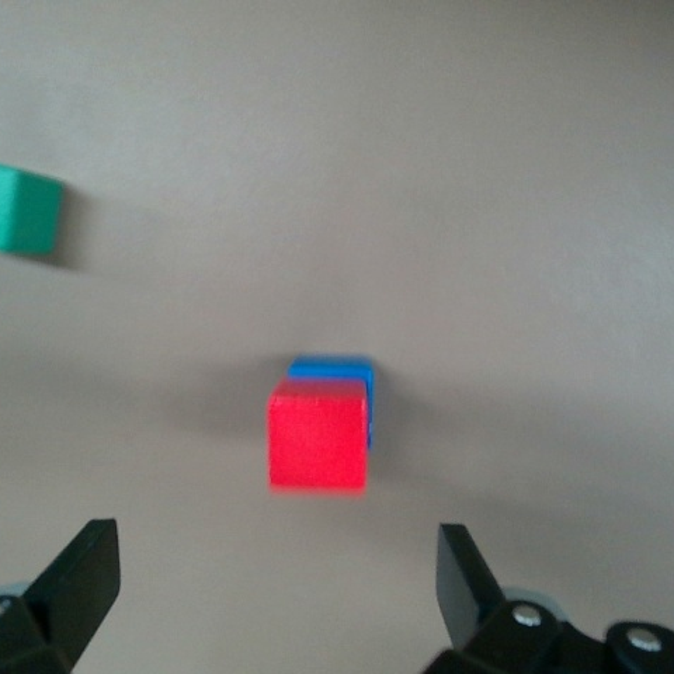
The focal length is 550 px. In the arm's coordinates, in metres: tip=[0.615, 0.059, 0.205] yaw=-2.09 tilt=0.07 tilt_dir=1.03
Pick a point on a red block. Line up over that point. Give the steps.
Red block: at (318, 417)
Where the gripper would land: (310, 438)
Error right in the image ≈ 0.003 m
Error up in the image ≈ 0.010 m
Image right, in the arm's axes = (cos(yaw), sin(yaw)) = (cos(-2.09), sin(-2.09)) = (-0.496, -0.868)
Image up, in the arm's axes = (-sin(yaw), cos(yaw)) = (0.868, -0.496)
Move = error right × image right + error up × image up = 0.003 × (-0.496, -0.868) + 0.010 × (0.868, -0.496) = (0.007, -0.008) m
New position = tip + move = (0.615, 0.059) + (0.007, -0.008) = (0.622, 0.051) m
Length of the move = √(0.007² + (-0.008)²) = 0.011 m
Lined up before moving (within 0.02 m)? 0.011 < 0.02, so yes
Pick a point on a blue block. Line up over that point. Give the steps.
Blue block: at (320, 365)
Where the gripper would land: (310, 438)
Error right in the image ≈ 0.000 m
Error up in the image ≈ 0.023 m
Image right, in the arm's axes = (cos(yaw), sin(yaw)) = (cos(-2.09), sin(-2.09)) = (-0.496, -0.868)
Image up, in the arm's axes = (-sin(yaw), cos(yaw)) = (0.868, -0.496)
Move = error right × image right + error up × image up = 0.000 × (-0.496, -0.868) + 0.023 × (0.868, -0.496) = (0.020, -0.011) m
New position = tip + move = (0.615, 0.059) + (0.020, -0.011) = (0.635, 0.048) m
Length of the move = √(0.020² + (-0.011)²) = 0.023 m
Lined up before moving (within 0.02 m)? 0.023 ≥ 0.02, so no
